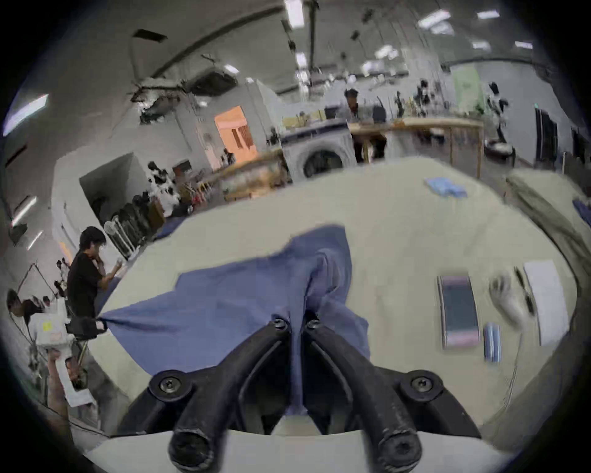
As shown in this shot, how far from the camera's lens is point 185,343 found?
0.33 metres

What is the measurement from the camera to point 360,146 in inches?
55.63

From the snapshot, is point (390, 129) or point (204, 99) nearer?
point (390, 129)

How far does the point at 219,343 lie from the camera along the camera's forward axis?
0.27m

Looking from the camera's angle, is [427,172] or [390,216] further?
[427,172]

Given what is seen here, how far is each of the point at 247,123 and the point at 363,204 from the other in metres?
6.40

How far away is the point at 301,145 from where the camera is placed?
4.344ft

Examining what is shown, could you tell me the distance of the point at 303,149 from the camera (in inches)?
53.20

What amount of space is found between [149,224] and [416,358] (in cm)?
579.5

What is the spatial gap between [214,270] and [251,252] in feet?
0.46

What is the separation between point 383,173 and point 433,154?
119.01 inches

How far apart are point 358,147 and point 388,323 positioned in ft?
5.11

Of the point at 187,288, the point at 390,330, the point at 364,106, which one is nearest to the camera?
the point at 390,330

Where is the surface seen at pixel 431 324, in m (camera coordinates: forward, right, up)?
(0.227, 0.246, -0.158)

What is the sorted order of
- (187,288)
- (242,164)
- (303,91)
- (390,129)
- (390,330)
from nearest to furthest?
(390,330)
(187,288)
(390,129)
(242,164)
(303,91)

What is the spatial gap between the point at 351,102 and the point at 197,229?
2.58m

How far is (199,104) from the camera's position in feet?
15.16

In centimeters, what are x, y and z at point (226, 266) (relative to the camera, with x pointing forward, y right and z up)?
(53.5, -22.3, -9.7)

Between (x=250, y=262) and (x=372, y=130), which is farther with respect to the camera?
(x=372, y=130)

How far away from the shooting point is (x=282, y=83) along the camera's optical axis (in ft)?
19.09

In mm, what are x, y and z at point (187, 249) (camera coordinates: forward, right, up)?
(751, -525, -65)

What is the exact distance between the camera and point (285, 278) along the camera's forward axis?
0.41m

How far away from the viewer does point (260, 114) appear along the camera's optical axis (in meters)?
5.12
